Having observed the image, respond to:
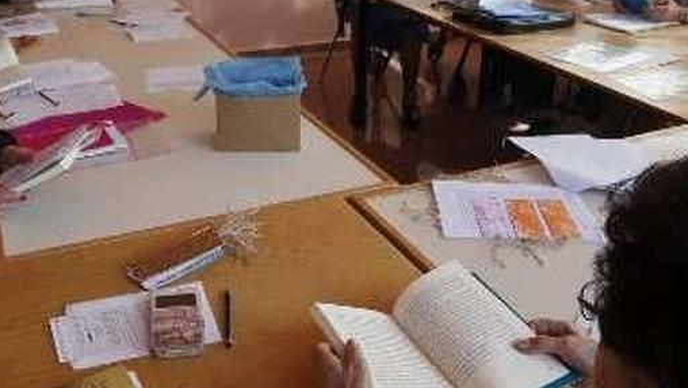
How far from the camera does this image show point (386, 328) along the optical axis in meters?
1.21

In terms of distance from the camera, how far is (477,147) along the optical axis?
13.5ft

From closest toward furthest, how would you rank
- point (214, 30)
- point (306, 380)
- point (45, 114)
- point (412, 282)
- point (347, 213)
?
1. point (306, 380)
2. point (412, 282)
3. point (347, 213)
4. point (45, 114)
5. point (214, 30)

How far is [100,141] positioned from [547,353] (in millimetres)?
1246

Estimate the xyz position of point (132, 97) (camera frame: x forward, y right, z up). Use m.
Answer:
(2.35, -0.60, 0.28)

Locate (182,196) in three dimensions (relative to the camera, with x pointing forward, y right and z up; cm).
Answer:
(173, -34, 0)

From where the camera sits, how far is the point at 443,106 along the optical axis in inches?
186

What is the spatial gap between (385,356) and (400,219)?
0.53 metres

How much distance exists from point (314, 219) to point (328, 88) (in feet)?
11.3

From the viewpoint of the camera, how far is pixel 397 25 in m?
4.34

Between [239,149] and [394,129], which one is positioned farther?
[394,129]

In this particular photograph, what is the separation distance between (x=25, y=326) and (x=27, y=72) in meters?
1.46

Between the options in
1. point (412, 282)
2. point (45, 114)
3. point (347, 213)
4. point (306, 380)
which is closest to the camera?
point (306, 380)

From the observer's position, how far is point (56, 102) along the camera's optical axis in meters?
2.28

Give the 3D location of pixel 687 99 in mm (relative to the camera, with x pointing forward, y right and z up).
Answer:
(2471, 1000, 275)

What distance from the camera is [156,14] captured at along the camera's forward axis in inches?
130

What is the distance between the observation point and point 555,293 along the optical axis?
4.65 ft

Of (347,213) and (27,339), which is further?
(347,213)

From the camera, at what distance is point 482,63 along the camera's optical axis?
185 inches

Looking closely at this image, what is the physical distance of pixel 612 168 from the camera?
5.96 feet

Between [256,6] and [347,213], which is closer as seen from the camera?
[347,213]

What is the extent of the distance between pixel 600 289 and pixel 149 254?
36.6 inches

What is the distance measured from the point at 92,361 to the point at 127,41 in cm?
197
